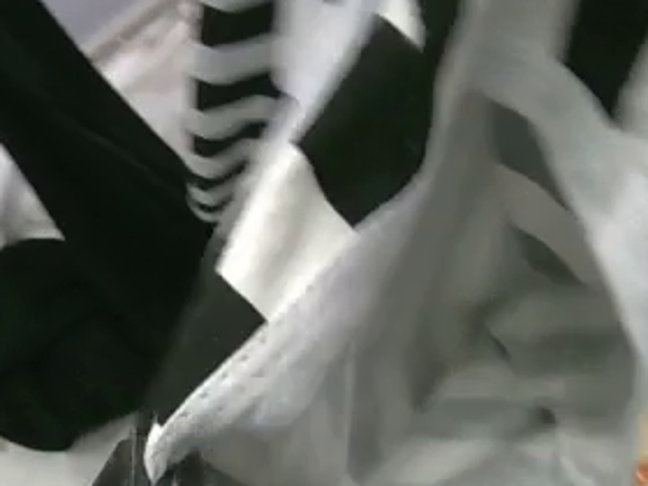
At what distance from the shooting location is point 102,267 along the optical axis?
1.422 feet

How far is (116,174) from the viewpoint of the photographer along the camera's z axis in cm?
41.9

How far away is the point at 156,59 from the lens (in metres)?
0.736

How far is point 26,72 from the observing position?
377 mm

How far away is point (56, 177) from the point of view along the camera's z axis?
39.3 cm

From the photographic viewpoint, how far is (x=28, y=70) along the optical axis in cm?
38.0

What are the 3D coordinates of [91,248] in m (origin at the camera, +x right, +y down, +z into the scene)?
(-0.111, 0.002, 0.425)

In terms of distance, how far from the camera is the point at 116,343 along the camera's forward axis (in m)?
0.500

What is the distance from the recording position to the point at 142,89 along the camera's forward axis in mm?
717

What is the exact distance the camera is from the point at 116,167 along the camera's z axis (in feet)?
1.375
